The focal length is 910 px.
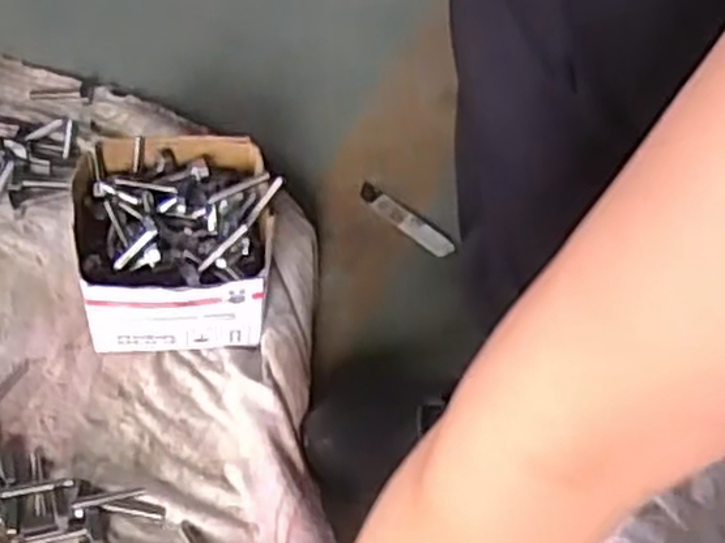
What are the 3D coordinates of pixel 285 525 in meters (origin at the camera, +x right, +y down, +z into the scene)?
(-0.049, 0.159, 0.559)

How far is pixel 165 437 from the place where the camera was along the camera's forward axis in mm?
623

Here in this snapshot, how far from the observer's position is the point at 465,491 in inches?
11.91

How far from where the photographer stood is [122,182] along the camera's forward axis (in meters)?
0.689

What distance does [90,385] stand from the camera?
2.115ft

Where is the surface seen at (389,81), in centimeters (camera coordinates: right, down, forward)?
(2.4, -18.8, 92.4)

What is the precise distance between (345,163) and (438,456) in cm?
54.7

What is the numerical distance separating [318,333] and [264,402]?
0.302 feet

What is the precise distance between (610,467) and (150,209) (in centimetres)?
46.7

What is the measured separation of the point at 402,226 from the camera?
2.576 ft

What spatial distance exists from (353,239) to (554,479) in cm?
49.2

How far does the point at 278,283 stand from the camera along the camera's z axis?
2.264 feet

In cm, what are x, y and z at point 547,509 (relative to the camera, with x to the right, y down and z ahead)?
(5.8, 7.7, 30.0)

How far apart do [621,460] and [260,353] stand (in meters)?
0.418

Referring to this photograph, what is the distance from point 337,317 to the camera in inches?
27.68

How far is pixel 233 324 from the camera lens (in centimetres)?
65.1

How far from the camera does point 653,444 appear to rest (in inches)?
11.09

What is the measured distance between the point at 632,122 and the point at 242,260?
0.364 m
